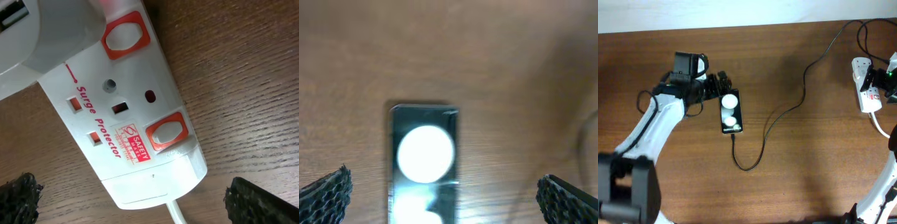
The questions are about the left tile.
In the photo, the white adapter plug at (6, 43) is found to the left of the gripper.
